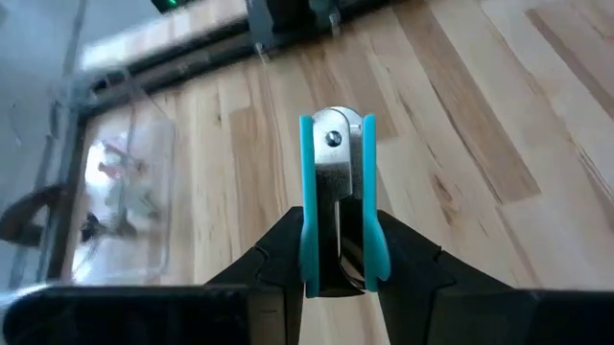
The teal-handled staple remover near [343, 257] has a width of 2.2 centimeters.
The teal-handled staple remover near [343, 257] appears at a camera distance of 9.2 centimeters.
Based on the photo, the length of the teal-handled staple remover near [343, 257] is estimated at 5.7 centimeters.
